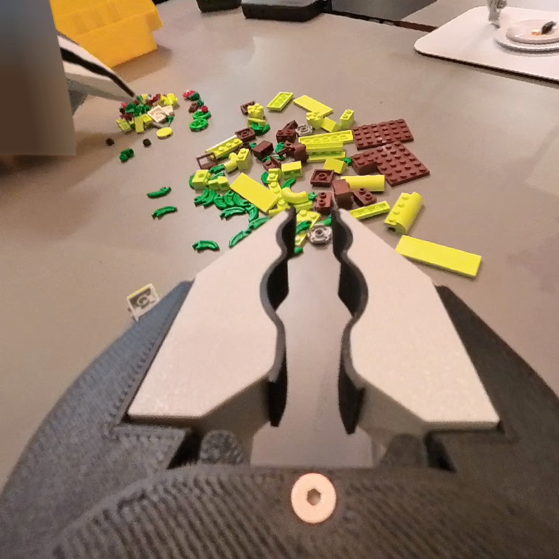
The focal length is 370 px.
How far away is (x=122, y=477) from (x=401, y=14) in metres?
0.62

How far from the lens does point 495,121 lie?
283 mm

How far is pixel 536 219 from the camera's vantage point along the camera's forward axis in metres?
0.21

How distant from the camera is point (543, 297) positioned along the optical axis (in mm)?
184

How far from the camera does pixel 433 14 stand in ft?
1.49

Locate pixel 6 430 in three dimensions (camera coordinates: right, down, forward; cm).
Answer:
(-13.5, 7.4, 20.9)

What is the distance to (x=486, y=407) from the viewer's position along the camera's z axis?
6.4 cm

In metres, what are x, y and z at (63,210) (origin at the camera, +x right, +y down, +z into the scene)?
(-0.179, -0.060, 0.325)

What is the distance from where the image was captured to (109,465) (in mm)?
63

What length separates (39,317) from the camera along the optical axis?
0.833 feet

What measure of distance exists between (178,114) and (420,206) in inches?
11.65

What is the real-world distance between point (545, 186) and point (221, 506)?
277 mm

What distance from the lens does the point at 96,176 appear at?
13.78 inches

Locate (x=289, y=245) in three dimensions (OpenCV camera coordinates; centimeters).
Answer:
(0.4, -1.2, 12.5)

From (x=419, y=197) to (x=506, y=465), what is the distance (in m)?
0.21

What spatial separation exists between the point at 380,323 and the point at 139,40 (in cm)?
61.8

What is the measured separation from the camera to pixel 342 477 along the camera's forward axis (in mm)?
55

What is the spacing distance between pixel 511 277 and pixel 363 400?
17.0 cm
